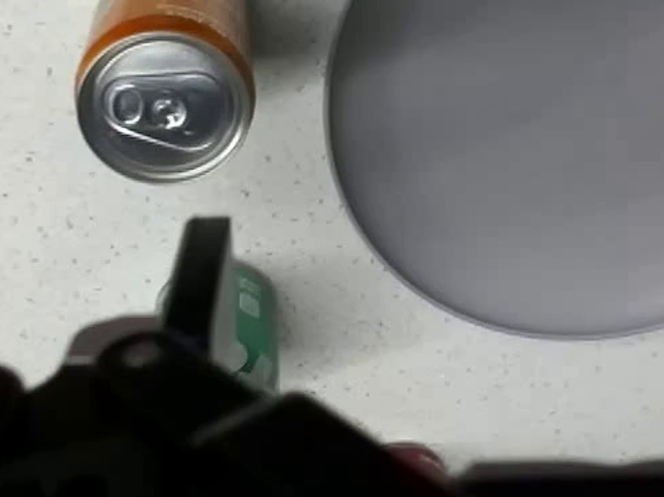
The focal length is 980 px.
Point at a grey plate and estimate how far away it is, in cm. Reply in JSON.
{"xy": [636, 47], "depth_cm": 42.2}
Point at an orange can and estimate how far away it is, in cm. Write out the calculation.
Position in the image: (163, 68)
Edge pixels: (82, 55), (249, 55)
Size in pixels = 249 - 82 = 167 px
True size ≈ 5.1 cm
Distance from the camera = focal length × true size / size in pixels = 980 × 5.1 / 167 = 29.9 cm
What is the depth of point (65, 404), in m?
0.11
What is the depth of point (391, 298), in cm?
48.0
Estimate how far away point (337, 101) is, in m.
0.41
